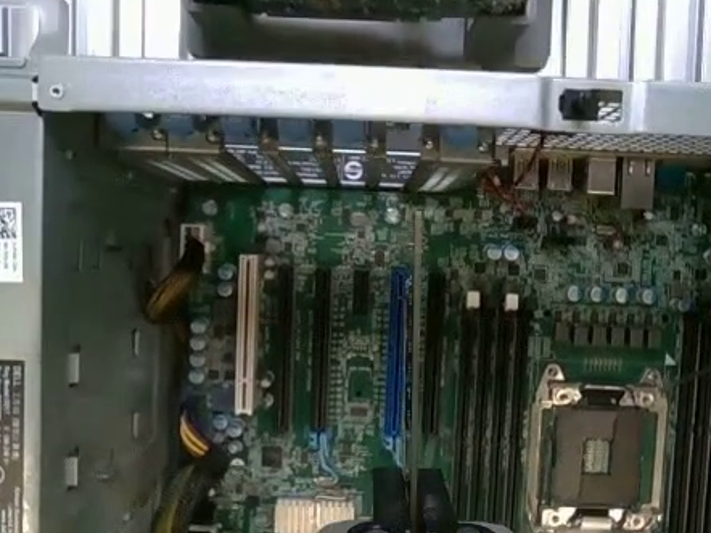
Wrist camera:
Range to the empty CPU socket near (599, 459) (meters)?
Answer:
0.35 m.
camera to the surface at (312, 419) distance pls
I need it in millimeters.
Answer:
Roughly 343 mm.
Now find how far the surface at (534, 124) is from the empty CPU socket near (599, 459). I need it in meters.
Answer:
About 0.23 m apart.
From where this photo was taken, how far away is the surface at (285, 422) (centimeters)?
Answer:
It's roughly 34 cm from the lens.
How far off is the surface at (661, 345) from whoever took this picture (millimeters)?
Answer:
Its depth is about 348 mm.
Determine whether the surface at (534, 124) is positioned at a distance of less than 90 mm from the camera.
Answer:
No.
